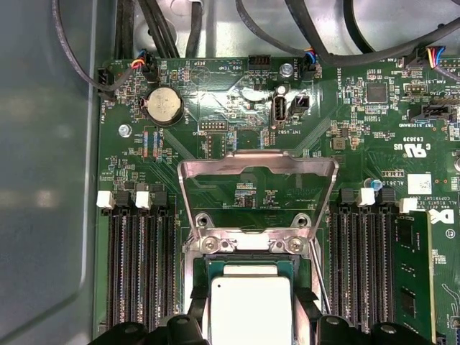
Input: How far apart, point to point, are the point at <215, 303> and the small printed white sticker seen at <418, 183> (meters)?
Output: 0.130 meters
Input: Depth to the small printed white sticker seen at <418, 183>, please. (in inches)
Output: 6.3 inches
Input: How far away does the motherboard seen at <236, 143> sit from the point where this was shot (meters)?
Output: 0.165 meters
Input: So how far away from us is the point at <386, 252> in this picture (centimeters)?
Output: 15.3 centimeters
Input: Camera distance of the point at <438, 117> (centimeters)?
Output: 16.0 centimeters
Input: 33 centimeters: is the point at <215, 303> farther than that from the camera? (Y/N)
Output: N
